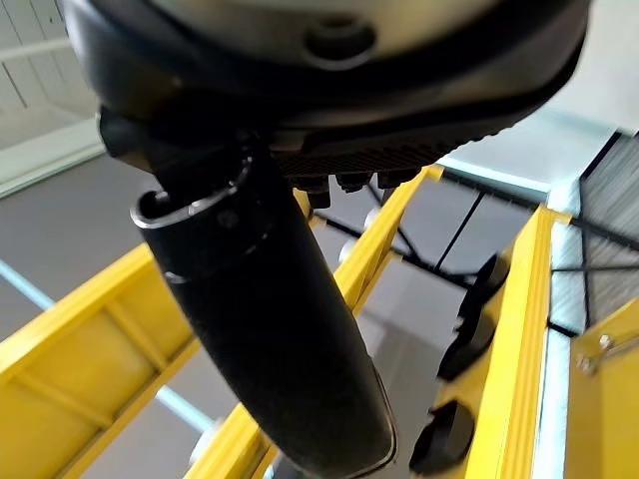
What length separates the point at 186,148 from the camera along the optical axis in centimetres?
5.5

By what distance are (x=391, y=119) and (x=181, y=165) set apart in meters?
0.040

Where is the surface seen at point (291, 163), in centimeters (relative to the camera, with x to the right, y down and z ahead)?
(-0.6, -2.0, 6.8)

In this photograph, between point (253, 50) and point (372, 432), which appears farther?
point (372, 432)

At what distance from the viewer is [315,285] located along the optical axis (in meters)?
0.067

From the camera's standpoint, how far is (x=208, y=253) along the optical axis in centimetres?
5.9

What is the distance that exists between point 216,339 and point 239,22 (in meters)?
0.058

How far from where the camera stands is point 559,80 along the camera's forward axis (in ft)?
0.188

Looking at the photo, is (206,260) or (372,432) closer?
(206,260)

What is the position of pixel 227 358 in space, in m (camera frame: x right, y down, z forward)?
(-0.021, 0.025, 0.068)

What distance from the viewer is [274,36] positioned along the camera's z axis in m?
0.043

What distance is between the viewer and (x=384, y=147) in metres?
0.064

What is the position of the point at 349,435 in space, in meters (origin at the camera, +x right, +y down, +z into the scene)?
(0.008, 0.051, 0.083)

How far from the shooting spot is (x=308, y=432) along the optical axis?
0.262 ft

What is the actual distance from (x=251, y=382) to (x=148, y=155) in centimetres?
5.4

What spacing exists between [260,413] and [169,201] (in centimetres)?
5.5

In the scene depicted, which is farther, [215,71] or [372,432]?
[372,432]

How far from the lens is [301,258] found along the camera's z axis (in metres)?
0.066

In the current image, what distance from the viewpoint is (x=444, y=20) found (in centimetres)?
4.5

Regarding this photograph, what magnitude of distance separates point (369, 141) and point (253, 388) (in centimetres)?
6.2
